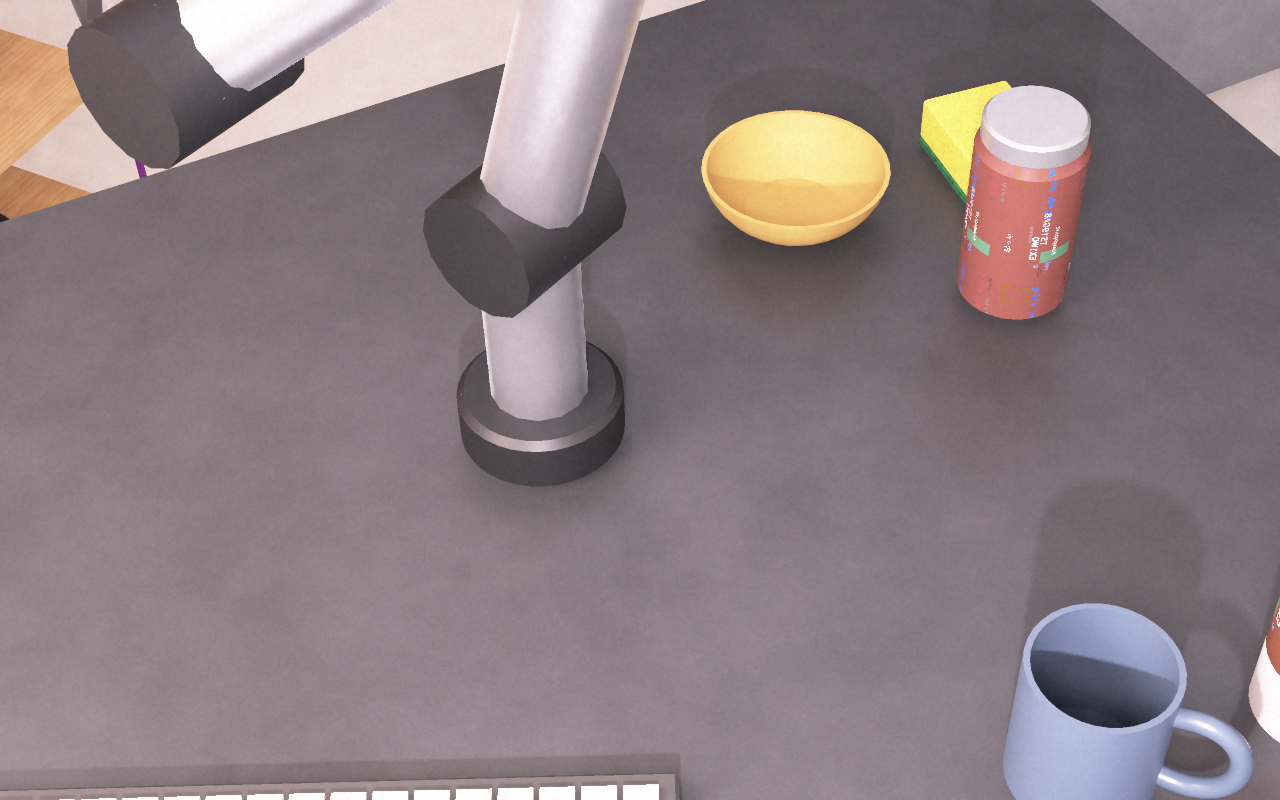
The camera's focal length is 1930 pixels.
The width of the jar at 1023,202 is 6 cm.
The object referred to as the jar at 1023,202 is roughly 13 cm long.
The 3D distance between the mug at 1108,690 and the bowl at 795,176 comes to 42 cm.
